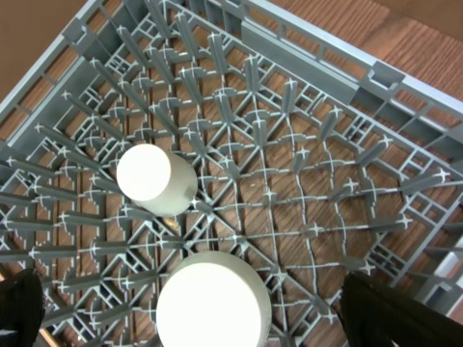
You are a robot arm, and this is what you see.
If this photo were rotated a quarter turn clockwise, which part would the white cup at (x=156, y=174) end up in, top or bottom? top
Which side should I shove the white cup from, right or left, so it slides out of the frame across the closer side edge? right
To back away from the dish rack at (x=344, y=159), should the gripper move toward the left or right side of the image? left
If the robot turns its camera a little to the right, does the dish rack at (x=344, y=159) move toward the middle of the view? yes
